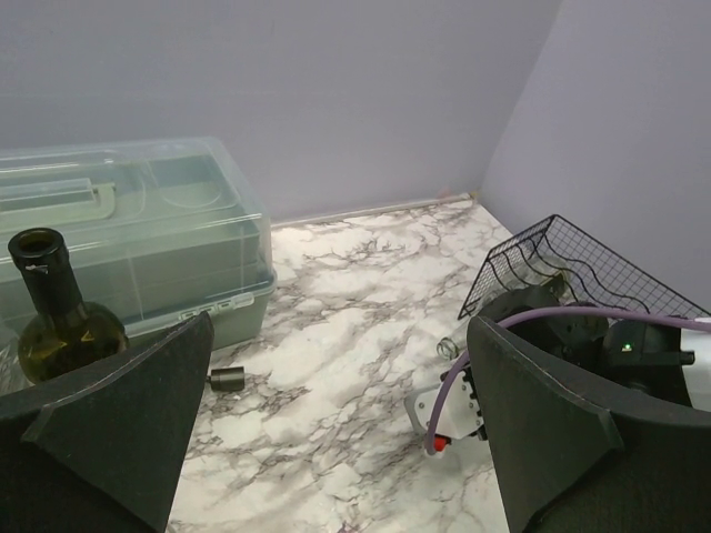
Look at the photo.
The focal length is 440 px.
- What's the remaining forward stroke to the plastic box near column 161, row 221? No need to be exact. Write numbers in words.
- twenty-three centimetres
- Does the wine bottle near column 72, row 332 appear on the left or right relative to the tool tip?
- left
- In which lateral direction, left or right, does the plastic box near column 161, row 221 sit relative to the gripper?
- left
